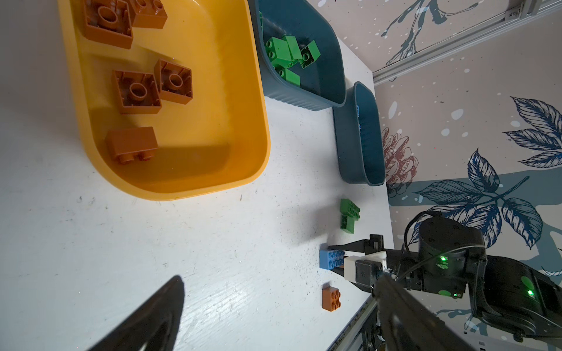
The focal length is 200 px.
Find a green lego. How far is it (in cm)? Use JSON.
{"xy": [311, 53], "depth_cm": 39.8}
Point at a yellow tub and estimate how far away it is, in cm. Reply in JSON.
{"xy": [213, 132], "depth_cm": 25.4}
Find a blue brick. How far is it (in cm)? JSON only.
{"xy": [330, 256], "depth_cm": 38.6}
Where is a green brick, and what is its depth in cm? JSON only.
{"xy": [278, 50], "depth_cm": 32.1}
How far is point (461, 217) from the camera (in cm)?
65.2
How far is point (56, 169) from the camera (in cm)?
15.6
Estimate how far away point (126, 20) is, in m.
0.18
